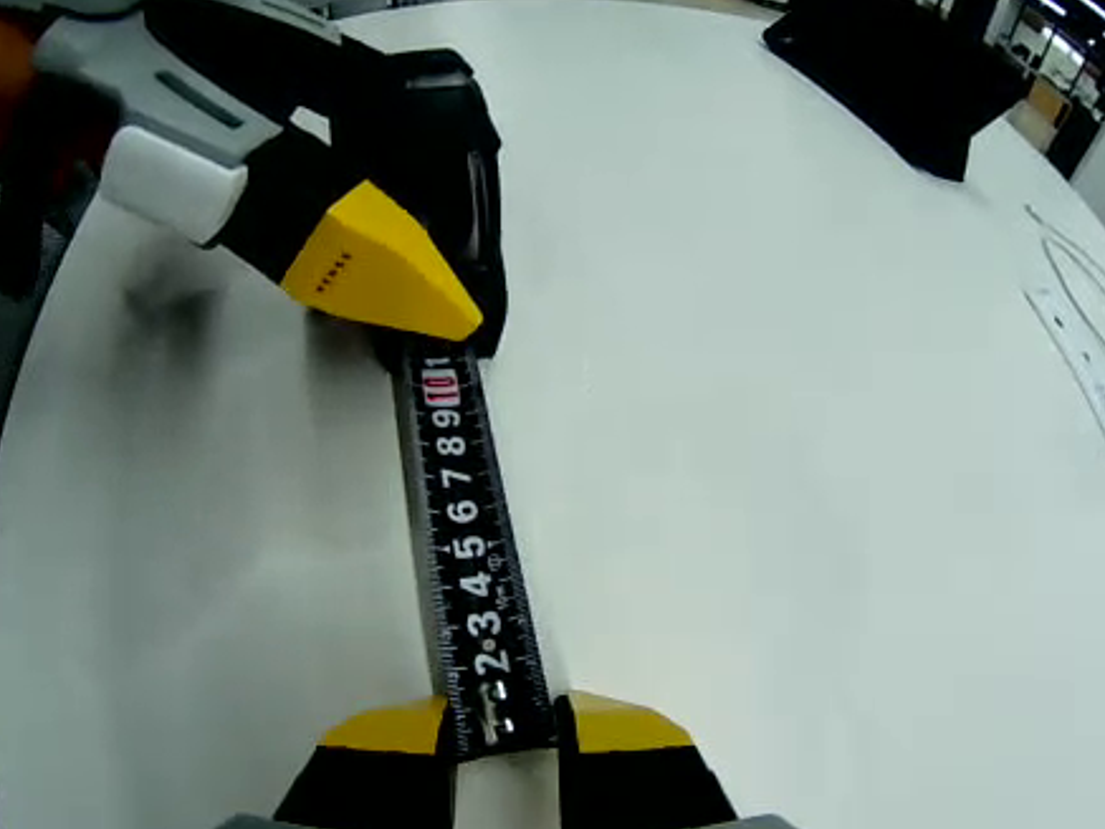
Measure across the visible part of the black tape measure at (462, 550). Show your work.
Actual span ≈ 2.4 cm
Opposite edges: (418, 561), (512, 540)
Apparent span = sqrt((512 - 418)^2 + (561 - 540)^2) = 96 px
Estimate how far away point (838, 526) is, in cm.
14.6
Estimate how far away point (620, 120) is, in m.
0.26
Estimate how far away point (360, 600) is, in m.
0.14
